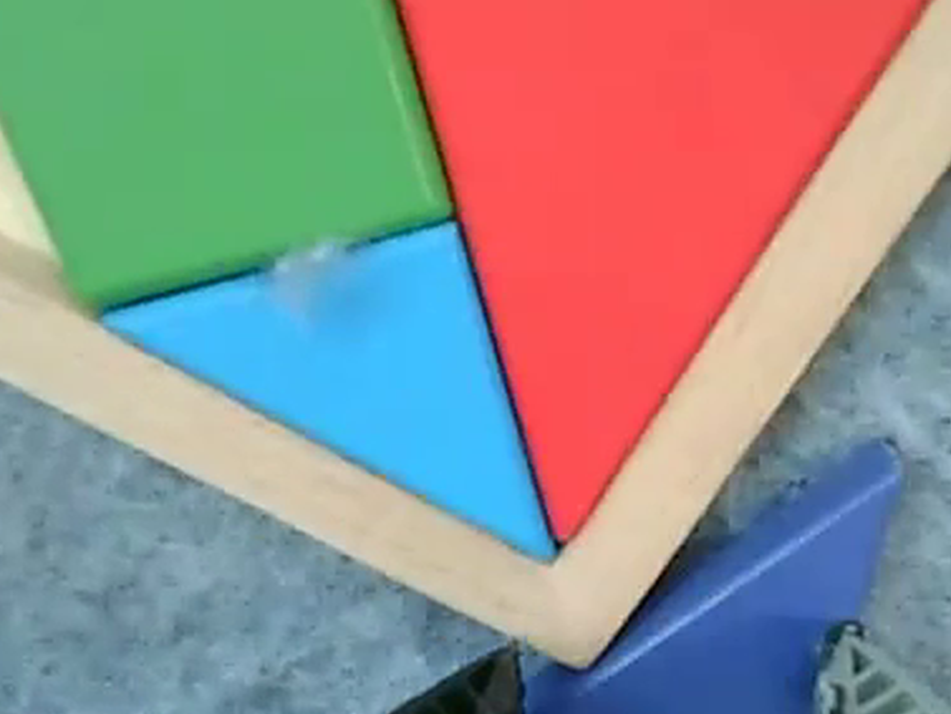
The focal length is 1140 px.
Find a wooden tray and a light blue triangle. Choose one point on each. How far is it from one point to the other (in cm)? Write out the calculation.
Wooden tray: pixel (821, 263), depth: about 10.3 cm
Light blue triangle: pixel (374, 377), depth: about 10.7 cm
Offset in the image plane: about 4.2 cm
Depth offset = 10.7 - 10.3 = 0.4 cm
Total distance = sqrt(offset in the image plane^2 + depth offset^2) = sqrt(4.2^2 + 0.4^2) = 4.2 cm
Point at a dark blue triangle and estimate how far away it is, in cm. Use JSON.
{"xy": [720, 629], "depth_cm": 12.1}
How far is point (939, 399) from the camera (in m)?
0.12
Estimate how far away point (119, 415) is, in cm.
10.9
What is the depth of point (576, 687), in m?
0.12
